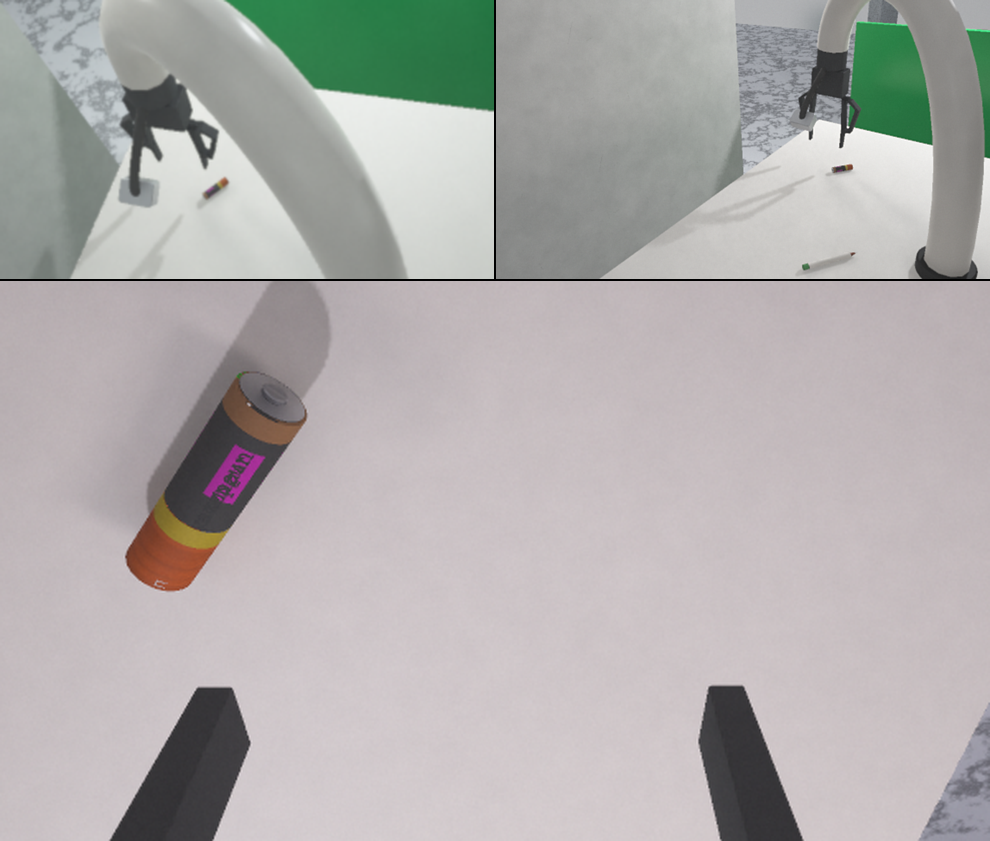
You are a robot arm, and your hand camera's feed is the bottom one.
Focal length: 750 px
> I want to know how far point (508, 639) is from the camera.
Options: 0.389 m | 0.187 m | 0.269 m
0.187 m
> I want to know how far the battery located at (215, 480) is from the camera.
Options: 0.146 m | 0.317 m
0.146 m
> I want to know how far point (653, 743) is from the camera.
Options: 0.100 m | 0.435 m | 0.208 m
0.208 m
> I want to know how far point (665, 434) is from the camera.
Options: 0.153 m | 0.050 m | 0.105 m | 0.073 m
0.153 m
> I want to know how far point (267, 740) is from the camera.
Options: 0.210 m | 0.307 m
0.210 m
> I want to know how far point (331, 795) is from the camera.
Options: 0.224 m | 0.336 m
0.224 m
